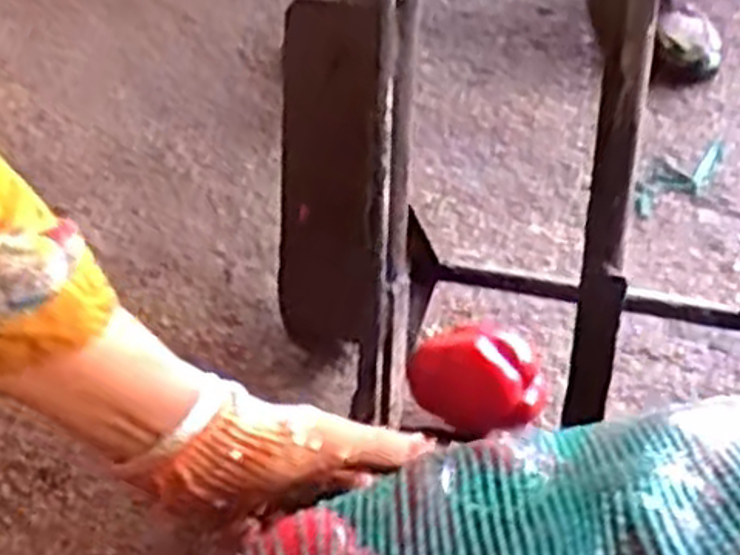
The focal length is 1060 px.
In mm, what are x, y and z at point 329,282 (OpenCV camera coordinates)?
(-30, 6, 850)

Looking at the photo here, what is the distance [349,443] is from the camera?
539 mm

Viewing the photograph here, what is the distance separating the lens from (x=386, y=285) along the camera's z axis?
0.80 metres

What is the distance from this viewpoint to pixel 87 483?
938 mm

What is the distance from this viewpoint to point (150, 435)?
0.49 metres

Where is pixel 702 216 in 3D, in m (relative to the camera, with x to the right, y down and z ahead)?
(0.375, -0.068, 1.177)

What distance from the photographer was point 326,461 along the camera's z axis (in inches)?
20.94

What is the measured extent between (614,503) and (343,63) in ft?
1.42

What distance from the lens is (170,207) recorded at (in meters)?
1.25

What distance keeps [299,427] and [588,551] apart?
0.17 meters

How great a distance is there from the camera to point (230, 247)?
3.880ft

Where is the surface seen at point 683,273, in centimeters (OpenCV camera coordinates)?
(33.8, -0.4, 111.9)

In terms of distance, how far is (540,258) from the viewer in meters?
1.11

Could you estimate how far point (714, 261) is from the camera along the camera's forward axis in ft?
3.61
